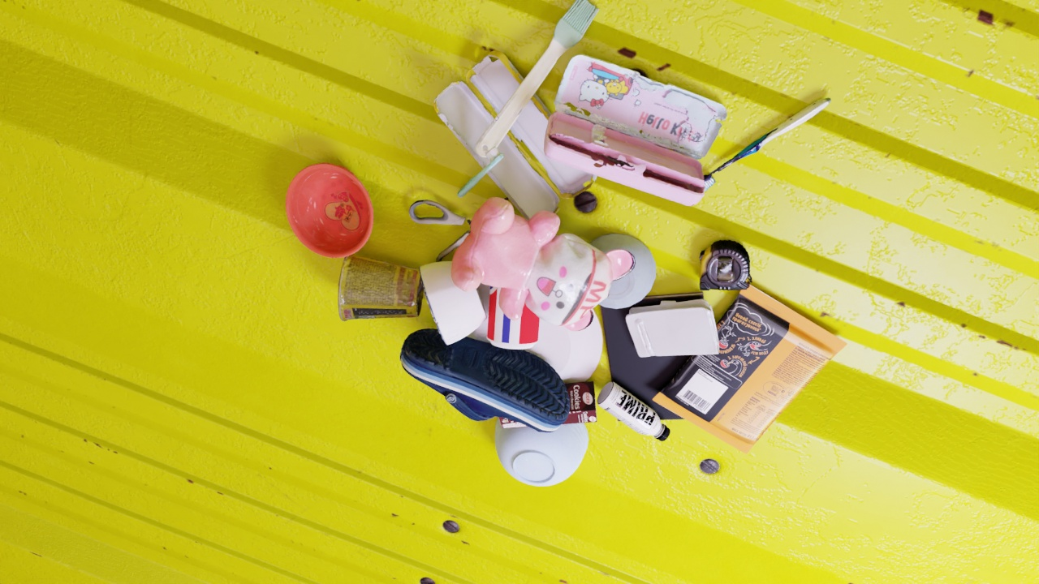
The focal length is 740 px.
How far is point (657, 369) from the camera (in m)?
1.07
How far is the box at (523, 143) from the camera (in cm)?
91.5
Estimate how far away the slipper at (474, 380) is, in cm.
106.4
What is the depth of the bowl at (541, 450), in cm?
114.5
